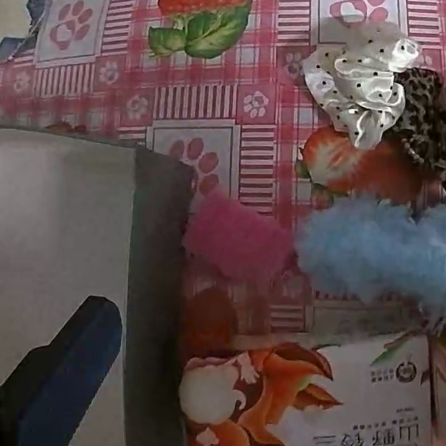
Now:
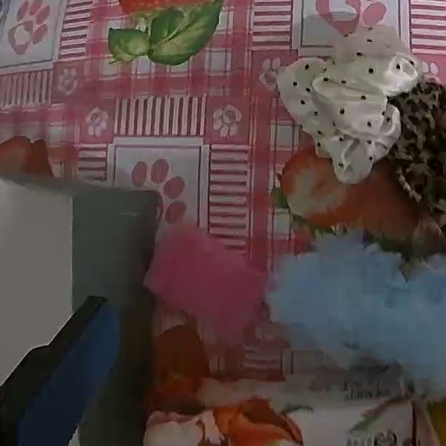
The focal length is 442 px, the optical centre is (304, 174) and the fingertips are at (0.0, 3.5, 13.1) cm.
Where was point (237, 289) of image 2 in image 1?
[267, 245]
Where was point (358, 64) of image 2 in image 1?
[371, 46]
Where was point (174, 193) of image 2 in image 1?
[208, 167]
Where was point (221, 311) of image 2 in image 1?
[252, 266]
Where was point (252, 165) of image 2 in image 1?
[278, 141]
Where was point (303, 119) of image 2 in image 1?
[323, 97]
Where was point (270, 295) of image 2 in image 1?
[298, 244]
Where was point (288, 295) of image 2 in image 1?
[315, 241]
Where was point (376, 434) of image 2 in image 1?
[398, 365]
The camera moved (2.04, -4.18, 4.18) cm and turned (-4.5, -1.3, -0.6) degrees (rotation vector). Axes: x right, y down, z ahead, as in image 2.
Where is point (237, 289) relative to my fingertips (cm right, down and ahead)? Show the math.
Match in image 1: (267, 245)
Lens distortion: small
Without the rotation = (267, 245) rotated by (4.5, 1.3, 0.6) degrees = (277, 209)
Parallax in y = 209 − 289 = -80 px
Pixels from centre = 209 − 174 = 35 px
Depth = (focal length × move down − pixels from centre × move ahead) ÷ parallax = (442 × (-4.18) − 35 × 4.18) ÷ (-80) = (-1847.56 − 146.3) ÷ (-80) = -1993.86 ÷ (-80) = 24.9 cm
Right of the camera ≈ -3.9 cm
Down from the camera ≈ 6.7 cm
Offset = (right, down, depth) − fingertips = (-3.9, 6.7, 24.9) − (0.0, 3.5, 13.1) = (-3.9, 3.2, 11.8) cm
Between the fingers? no
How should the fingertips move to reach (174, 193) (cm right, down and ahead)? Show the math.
Match in image 1: (208, 167)
Lens distortion: small
Without the rotation = (208, 167) rotated by (4.5, 1.3, 0.6) degrees = (218, 131)
Parallax in y = 131 − 193 = -62 px
Pixels from centre = 131 − 174 = -43 px
Depth = (focal length × move down − pixels from centre × move ahead) ÷ parallax = (442 × (-4.18) − (-43) × 4.18) ÷ (-62) = (-1847.56 − (-179.74)) ÷ (-62) = -1667.82 ÷ (-62) = 26.9 cm
Right of the camera ≈ -8.2 cm
Down from the camera ≈ 1.2 cm
Offset = (right, down, depth) − fingertips = (-8.2, 1.2, 26.9) − (0.0, 3.5, 13.1) = (-8.2, -2.3, 13.8) cm
Between the fingers? no
